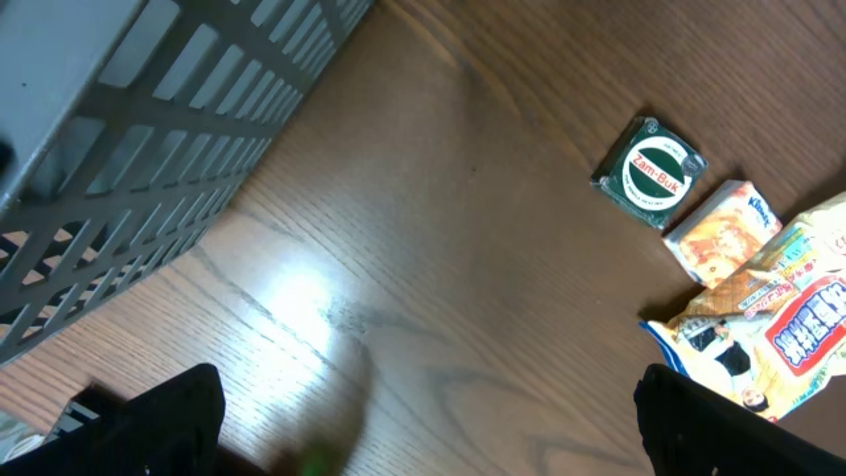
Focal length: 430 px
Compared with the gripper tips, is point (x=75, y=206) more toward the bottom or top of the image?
top
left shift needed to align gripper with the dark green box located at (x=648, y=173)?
no
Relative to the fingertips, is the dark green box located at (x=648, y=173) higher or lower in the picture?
higher
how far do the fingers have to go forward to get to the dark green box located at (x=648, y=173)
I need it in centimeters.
approximately 24.6 cm
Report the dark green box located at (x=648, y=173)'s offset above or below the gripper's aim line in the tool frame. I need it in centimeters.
down by 2.7 cm
